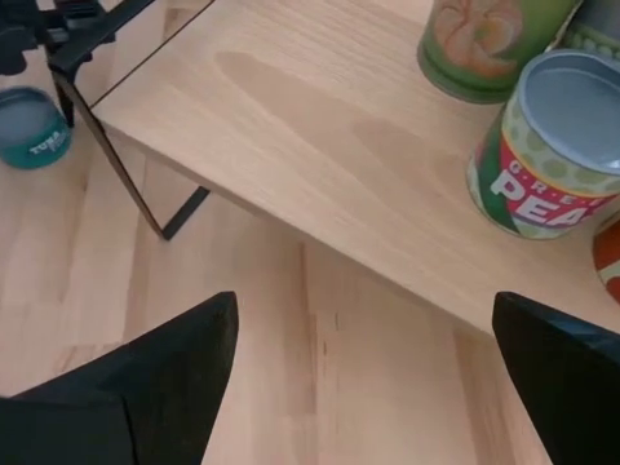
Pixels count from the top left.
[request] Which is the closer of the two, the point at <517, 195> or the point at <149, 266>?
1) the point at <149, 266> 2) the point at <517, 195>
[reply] 2
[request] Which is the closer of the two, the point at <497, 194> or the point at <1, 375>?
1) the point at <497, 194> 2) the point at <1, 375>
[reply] 1
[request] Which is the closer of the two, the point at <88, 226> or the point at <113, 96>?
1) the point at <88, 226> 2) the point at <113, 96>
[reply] 2
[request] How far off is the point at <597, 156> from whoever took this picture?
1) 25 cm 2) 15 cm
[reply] 2
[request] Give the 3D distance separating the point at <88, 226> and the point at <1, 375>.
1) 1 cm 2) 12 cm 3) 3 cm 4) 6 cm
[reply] 2
